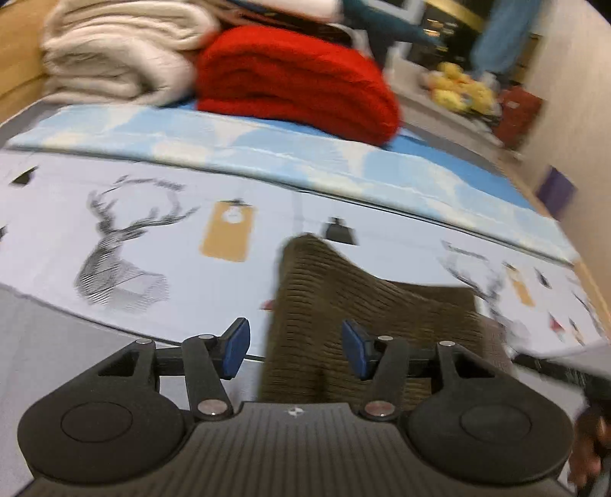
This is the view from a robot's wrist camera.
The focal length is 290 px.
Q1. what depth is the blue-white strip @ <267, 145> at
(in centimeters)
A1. 59.2

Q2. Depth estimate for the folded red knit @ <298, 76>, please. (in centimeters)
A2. 59.0

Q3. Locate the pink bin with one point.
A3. Pink bin not visible.

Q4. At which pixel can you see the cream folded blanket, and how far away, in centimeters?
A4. <118, 57>, 48.8 cm

